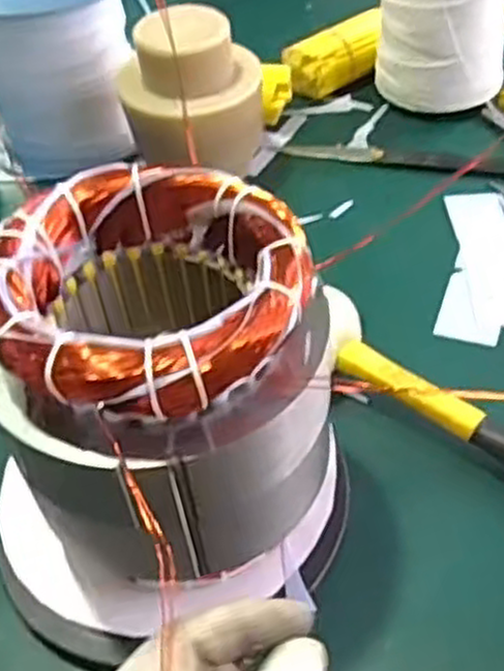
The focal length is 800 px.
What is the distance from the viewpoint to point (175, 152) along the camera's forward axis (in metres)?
0.630

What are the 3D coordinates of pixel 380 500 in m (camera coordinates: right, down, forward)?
(0.076, 0.098, 0.464)

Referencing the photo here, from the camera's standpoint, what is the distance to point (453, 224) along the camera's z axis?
627 mm

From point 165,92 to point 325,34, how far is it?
0.217 meters

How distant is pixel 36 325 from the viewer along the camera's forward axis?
319mm

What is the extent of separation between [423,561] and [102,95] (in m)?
0.486

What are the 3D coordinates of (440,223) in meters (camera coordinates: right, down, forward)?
(0.152, -0.089, 0.629)

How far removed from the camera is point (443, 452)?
0.484 m

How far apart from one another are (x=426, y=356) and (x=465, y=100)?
0.288 m

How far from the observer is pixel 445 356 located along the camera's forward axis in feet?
1.760

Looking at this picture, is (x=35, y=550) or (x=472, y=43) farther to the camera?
(x=472, y=43)

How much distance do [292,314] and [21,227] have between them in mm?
127

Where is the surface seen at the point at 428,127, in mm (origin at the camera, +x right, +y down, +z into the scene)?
(161, -188, 712)

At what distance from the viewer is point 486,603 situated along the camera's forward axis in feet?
1.381

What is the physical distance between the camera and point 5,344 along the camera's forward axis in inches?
12.52

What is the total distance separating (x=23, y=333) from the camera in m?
0.316

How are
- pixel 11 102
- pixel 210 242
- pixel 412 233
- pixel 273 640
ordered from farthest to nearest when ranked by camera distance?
pixel 11 102 > pixel 412 233 > pixel 210 242 > pixel 273 640

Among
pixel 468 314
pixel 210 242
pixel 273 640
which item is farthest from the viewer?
pixel 468 314

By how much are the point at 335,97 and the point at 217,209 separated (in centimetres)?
44.5

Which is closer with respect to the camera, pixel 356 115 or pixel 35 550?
pixel 35 550

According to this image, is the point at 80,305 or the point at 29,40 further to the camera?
the point at 29,40

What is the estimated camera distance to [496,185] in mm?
653

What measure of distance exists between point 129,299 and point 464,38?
1.400 feet
